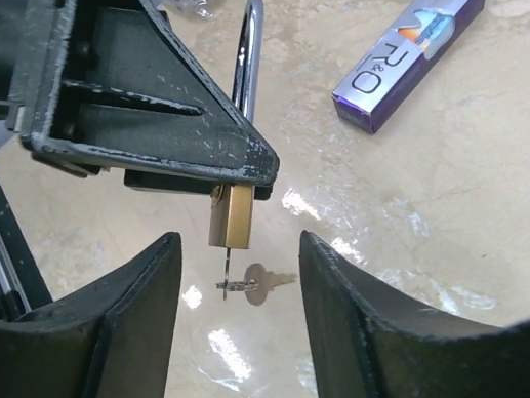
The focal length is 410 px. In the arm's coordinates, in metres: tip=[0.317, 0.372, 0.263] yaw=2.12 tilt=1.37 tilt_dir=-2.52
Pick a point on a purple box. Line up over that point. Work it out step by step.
Purple box: pixel (400, 60)
Going straight down, the gripper lands at: (239, 240)
Error right in the image ≈ 0.098 m
Error up in the image ≈ 0.237 m
Image right, in the arm's axes = (cos(yaw), sin(yaw)) = (cos(2.12), sin(2.12)) = (-0.522, 0.853)
Image up, in the arm's axes = (-sin(yaw), cos(yaw)) = (-0.853, -0.522)
Move = error right × image right + error up × image up = 0.098 × (-0.522, 0.853) + 0.237 × (-0.853, -0.522) = (-0.253, -0.040) m
New position = tip + move = (0.317, 0.372) + (-0.253, -0.040) = (0.064, 0.332) m
Distance to move = √((-0.253)² + (-0.040)²) = 0.256 m
Lined up already (within 0.02 m)? 0.256 ≥ 0.02, so no
